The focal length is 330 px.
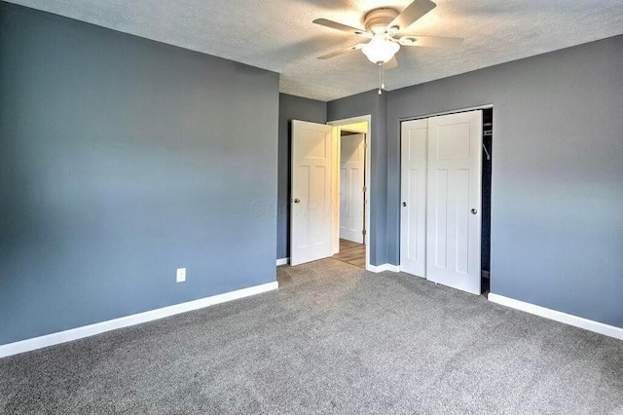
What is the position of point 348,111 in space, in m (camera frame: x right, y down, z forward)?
(0.54, -1.38, 4.81)

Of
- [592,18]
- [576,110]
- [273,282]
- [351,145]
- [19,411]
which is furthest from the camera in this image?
[351,145]

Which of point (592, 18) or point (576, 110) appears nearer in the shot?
point (592, 18)

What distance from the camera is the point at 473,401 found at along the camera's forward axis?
195cm

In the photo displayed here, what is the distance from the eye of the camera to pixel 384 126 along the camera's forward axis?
453 cm

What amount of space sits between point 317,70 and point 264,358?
9.45 feet

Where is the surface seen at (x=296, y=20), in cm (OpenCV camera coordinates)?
(-11, -138, 248)

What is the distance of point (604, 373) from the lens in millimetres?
2240

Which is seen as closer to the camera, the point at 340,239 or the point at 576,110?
the point at 576,110

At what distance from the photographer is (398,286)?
13.0 ft

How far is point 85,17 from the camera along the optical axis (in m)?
2.51

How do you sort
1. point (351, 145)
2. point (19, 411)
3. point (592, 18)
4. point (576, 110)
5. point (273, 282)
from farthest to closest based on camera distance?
point (351, 145)
point (273, 282)
point (576, 110)
point (592, 18)
point (19, 411)

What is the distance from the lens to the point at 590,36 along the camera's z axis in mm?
2709

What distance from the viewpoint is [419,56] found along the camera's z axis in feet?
10.5

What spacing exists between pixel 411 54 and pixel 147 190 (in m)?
2.70

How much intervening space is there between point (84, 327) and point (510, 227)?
3977mm

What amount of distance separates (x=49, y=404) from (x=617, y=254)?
4161 mm

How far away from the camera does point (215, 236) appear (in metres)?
3.38

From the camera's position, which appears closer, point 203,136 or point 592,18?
point 592,18

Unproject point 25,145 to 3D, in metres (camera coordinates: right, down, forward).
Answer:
(-2.05, -0.44, 2.40)

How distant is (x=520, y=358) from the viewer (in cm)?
243

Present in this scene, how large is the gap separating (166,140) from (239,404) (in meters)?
2.25

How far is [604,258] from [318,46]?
3.04 meters
